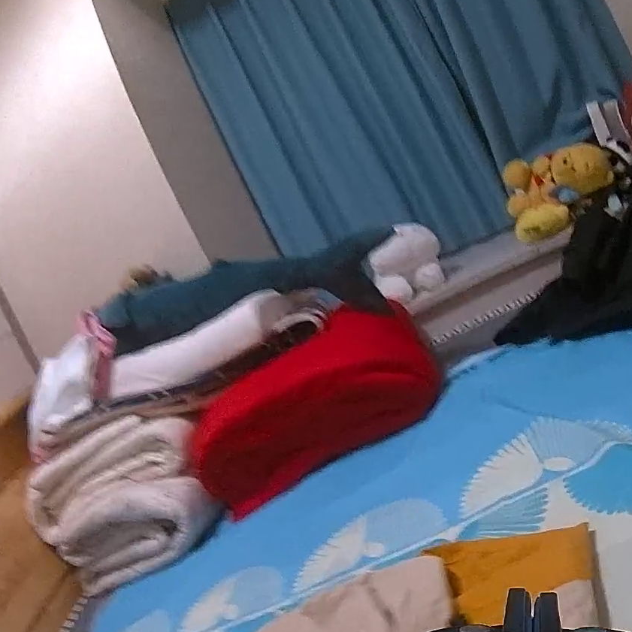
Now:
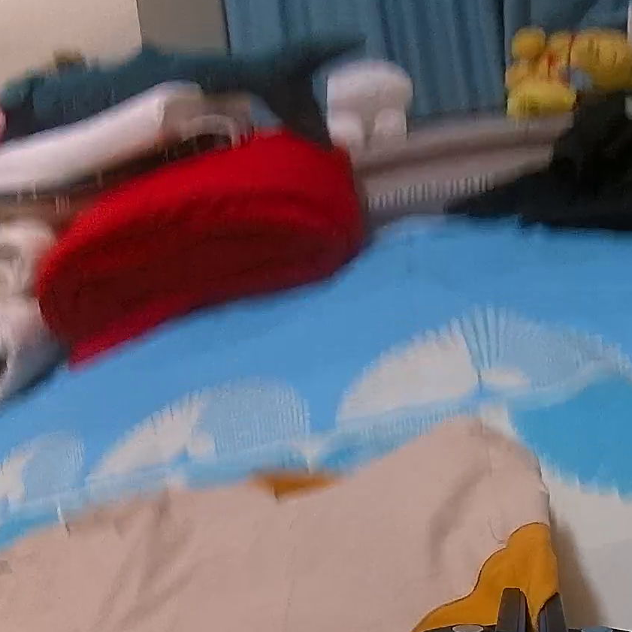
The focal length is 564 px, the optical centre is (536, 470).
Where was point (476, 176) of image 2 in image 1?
[510, 300]
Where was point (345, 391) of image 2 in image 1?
[462, 495]
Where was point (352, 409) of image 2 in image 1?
[471, 506]
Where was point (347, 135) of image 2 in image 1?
[398, 290]
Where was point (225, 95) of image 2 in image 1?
[297, 292]
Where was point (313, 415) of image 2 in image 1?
[446, 515]
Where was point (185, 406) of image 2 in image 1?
[351, 529]
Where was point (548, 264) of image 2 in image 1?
[576, 370]
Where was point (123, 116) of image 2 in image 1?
[224, 326]
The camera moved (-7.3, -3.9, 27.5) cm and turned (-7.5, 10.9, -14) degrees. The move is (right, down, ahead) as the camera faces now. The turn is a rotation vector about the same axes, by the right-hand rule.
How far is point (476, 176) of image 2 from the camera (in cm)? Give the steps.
Match in image 1: (510, 300)
Lens distortion: too large to triangulate
Depth ~ 116.6 cm
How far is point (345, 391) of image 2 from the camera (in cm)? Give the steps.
Match in image 1: (462, 495)
Lens distortion: too large to triangulate
Depth ~ 50.8 cm
